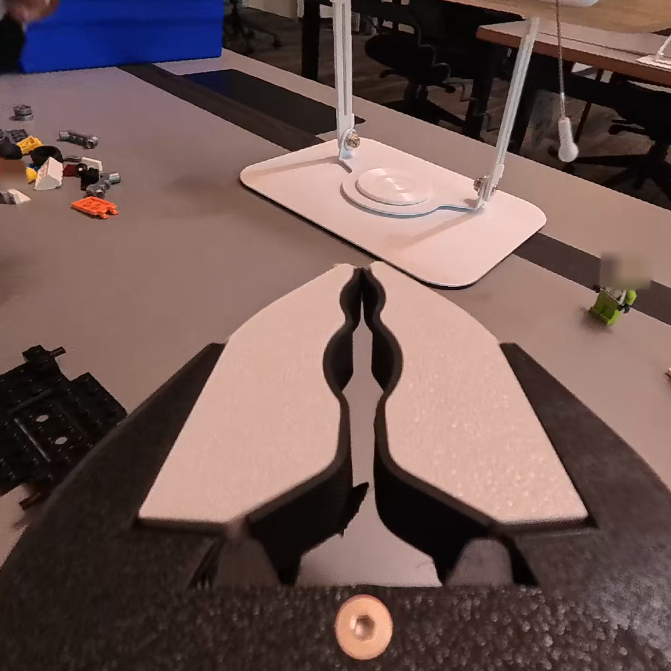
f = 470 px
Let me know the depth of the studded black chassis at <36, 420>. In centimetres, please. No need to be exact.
About 21 cm from the camera.
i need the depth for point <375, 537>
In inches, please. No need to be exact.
Roughly 7 in.
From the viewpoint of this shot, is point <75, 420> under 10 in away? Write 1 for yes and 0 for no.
1
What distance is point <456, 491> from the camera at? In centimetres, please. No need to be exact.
It's about 7 cm away.
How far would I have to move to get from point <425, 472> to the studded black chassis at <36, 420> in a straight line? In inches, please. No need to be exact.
Roughly 8 in.
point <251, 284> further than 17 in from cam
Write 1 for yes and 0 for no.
0
